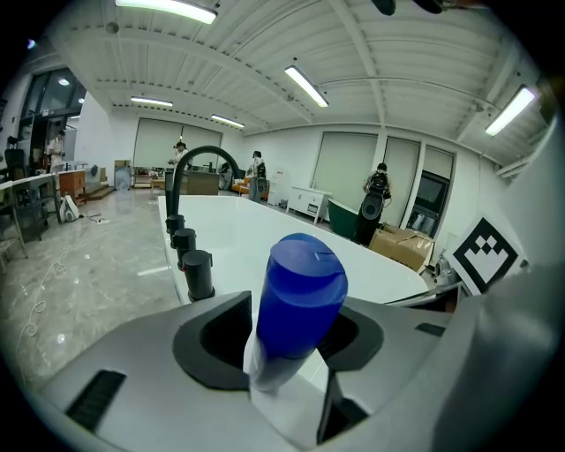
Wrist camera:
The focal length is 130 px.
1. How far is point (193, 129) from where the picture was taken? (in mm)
About 4019 mm.
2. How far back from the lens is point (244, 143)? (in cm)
558.6 cm.
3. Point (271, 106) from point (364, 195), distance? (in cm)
358.7 cm or so.
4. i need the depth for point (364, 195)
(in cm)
295.9 cm.
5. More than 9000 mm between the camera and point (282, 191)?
no
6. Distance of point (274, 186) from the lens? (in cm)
It's about 435.9 cm away.
